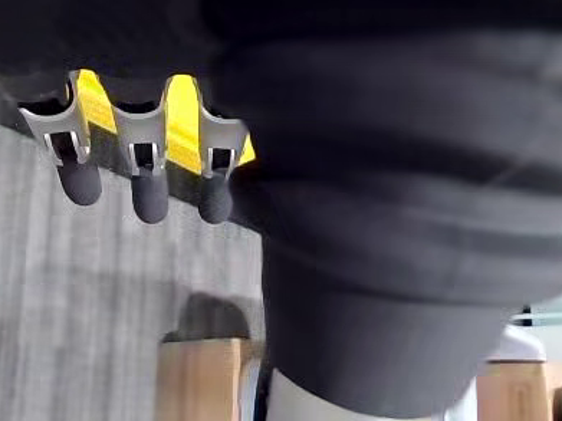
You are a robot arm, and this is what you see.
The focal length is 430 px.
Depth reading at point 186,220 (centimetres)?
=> It's about 77.9 cm away.
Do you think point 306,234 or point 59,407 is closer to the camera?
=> It looks like point 306,234 is nearer.
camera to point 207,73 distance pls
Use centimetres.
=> The camera is 7.6 cm from point 207,73.
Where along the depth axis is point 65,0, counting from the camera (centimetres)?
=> Close to 7.0 cm.
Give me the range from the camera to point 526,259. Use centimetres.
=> 6.7 cm.
